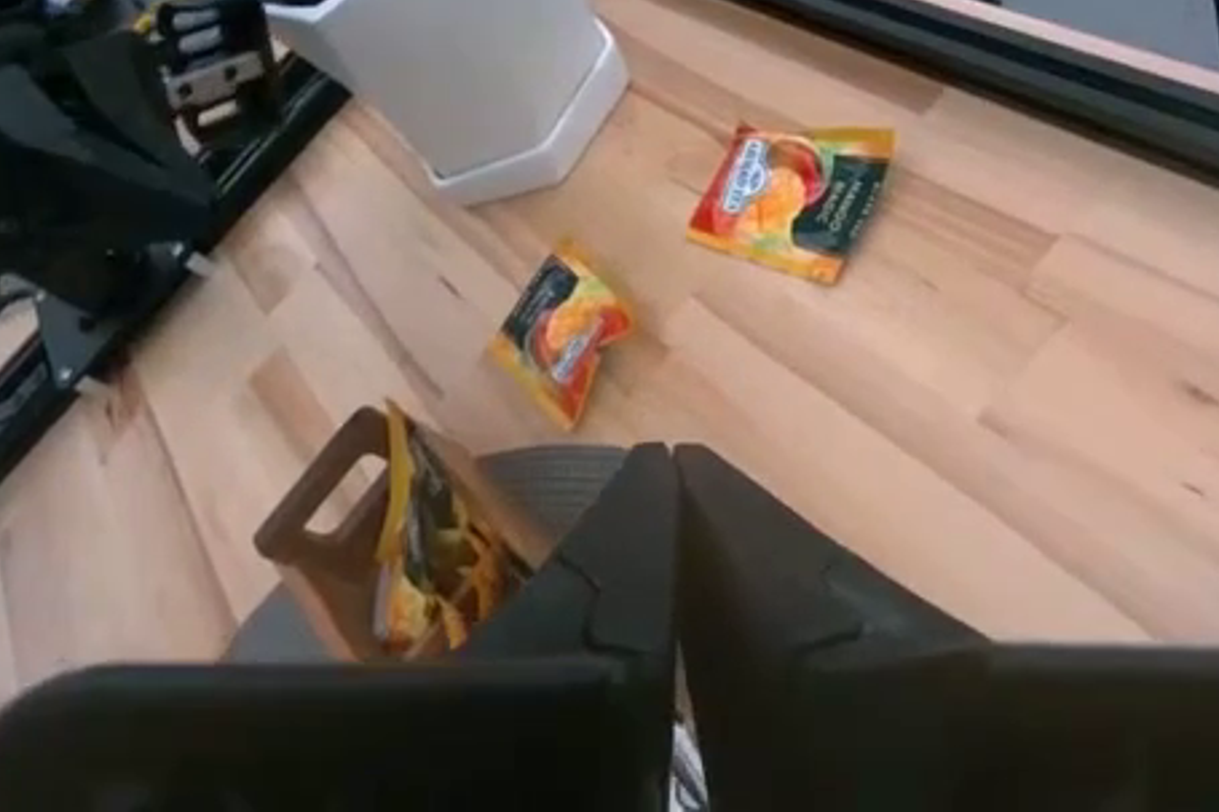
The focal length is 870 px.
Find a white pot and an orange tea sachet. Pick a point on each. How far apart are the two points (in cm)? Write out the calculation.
White pot: pixel (459, 36), depth: about 36.8 cm
Orange tea sachet: pixel (794, 191), depth: about 35.7 cm
Gap across the image: about 15.5 cm
Depth gap = 36.8 - 35.7 = 1.1 cm
Distance = sqrt(gap across the image^2 + depth gap^2) = sqrt(15.5^2 + 1.1^2) = 15.5 cm
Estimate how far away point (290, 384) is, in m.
0.47
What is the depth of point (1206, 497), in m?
0.24
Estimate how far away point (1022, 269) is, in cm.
30.1
